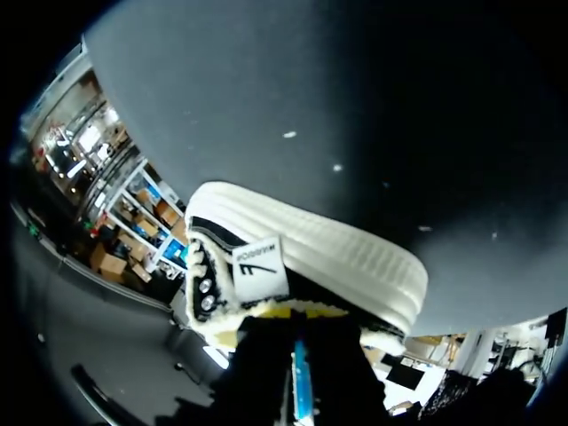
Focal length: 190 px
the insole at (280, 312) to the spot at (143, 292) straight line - 455.4 cm
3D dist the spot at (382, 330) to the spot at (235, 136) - 12.6 cm
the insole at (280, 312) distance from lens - 8.3 cm
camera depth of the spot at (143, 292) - 286.0 cm
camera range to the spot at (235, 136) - 8.7 cm
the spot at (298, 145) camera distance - 7.0 cm
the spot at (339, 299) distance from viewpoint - 8.7 cm
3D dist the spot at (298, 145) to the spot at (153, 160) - 37.8 cm
